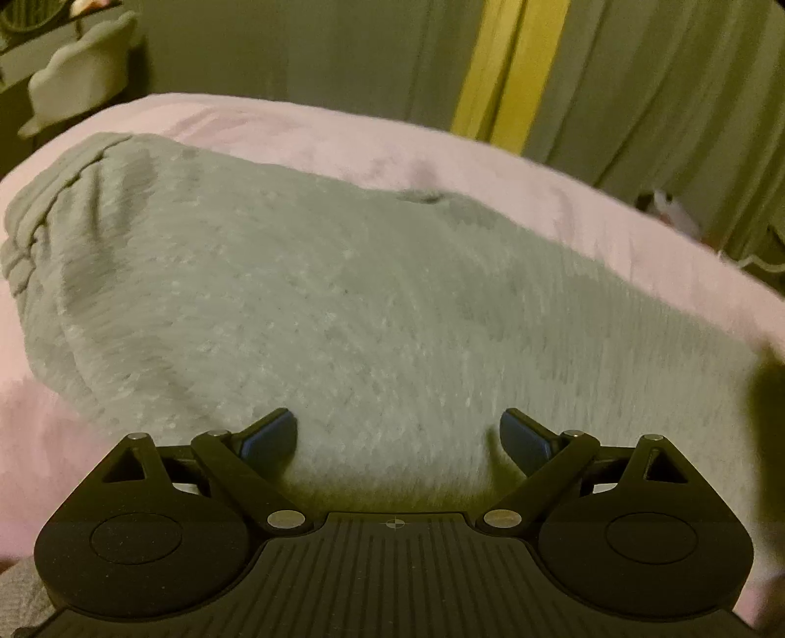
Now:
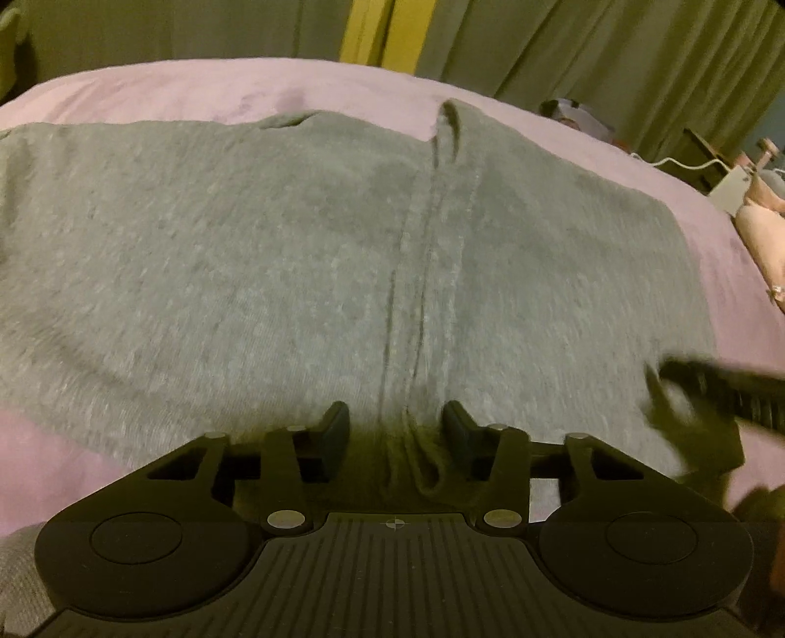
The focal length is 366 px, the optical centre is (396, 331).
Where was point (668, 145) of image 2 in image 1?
[753, 242]
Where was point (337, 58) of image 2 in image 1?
[452, 129]
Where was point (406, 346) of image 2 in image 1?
hidden
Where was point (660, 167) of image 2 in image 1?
[745, 266]
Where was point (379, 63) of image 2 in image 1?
[488, 138]
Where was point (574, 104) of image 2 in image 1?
[668, 197]
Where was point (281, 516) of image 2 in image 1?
on the gripper
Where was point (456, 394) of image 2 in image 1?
hidden
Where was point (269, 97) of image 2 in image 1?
[400, 166]
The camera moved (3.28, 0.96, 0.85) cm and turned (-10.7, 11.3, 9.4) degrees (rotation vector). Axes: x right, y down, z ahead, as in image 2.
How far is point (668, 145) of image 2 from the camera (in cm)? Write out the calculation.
Same point in image 1: (753, 242)
Lens distortion: too large to triangulate
Depth ≈ 93.3 cm
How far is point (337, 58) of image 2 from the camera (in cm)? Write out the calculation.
Same point in image 1: (452, 129)
Lens distortion: too large to triangulate
Depth ≈ 83.8 cm
